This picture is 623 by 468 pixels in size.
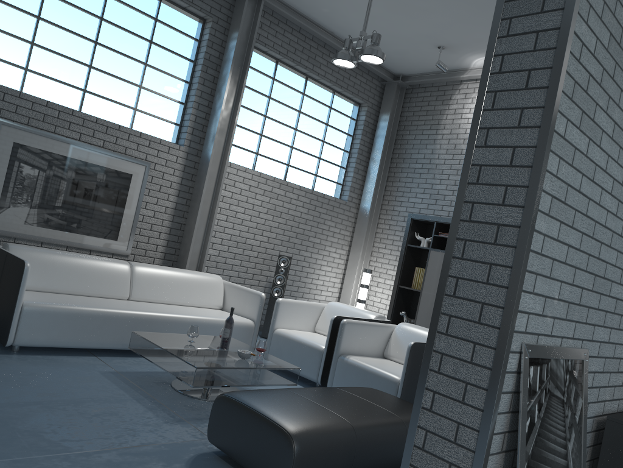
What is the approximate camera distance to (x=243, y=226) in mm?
6720

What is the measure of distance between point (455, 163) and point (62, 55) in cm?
493

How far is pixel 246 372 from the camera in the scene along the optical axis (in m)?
3.60

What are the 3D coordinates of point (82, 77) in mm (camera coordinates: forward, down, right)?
(5382, -1557, -2285)

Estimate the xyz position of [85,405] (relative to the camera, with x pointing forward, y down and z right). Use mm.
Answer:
(3118, 990, -1306)

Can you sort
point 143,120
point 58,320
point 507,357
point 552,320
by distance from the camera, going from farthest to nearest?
1. point 143,120
2. point 58,320
3. point 552,320
4. point 507,357

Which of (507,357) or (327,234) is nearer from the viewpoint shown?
(507,357)

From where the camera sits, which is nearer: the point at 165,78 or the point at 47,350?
the point at 47,350

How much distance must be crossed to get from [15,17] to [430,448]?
511 centimetres

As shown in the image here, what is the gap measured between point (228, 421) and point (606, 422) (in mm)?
1819

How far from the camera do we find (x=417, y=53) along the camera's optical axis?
709cm

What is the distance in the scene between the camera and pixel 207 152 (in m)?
6.00

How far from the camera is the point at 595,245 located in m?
2.31

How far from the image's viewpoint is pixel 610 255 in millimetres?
2458

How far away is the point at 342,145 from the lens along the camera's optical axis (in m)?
8.03

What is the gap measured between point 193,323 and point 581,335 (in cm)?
330

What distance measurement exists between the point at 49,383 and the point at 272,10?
16.5 ft

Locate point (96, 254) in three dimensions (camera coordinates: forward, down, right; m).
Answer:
(5.49, 0.21, -2.19)

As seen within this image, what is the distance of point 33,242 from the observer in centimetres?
507

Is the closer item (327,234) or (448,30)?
(448,30)

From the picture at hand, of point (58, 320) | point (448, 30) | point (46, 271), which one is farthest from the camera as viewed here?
point (448, 30)

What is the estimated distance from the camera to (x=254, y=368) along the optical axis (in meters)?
3.64

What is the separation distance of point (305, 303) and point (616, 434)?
3.23 metres
